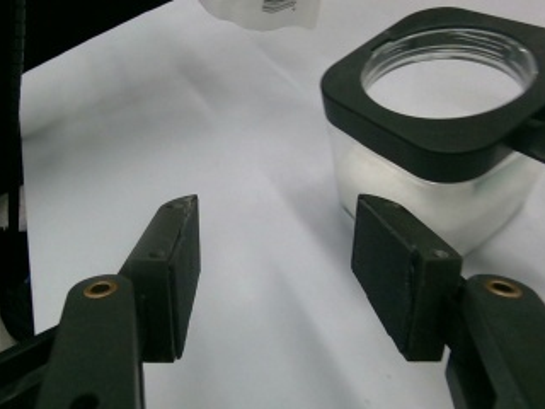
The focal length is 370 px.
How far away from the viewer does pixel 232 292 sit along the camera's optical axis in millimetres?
194

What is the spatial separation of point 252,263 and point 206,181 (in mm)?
75

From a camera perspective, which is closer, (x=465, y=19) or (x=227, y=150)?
(x=465, y=19)

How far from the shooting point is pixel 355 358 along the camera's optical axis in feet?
0.531

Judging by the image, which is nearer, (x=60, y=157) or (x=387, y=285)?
(x=387, y=285)

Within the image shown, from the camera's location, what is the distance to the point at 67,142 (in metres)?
0.320

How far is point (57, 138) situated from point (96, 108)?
0.047 meters

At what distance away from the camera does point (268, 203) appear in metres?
0.226

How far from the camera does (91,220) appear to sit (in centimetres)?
25.2

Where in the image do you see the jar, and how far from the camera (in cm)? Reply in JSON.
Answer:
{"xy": [440, 128], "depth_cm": 12.2}

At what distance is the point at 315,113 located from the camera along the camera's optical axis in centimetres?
26.6

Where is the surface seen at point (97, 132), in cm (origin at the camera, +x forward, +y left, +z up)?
(31.9, 15.5, 6.4)

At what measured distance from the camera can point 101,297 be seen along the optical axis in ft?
0.210

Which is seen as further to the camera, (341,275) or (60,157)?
(60,157)

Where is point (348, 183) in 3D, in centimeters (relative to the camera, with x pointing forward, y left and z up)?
(18.9, -3.8, 1.1)

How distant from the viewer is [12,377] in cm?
5.9

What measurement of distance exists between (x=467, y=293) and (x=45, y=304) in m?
0.232

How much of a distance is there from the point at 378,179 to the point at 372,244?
2.75 inches
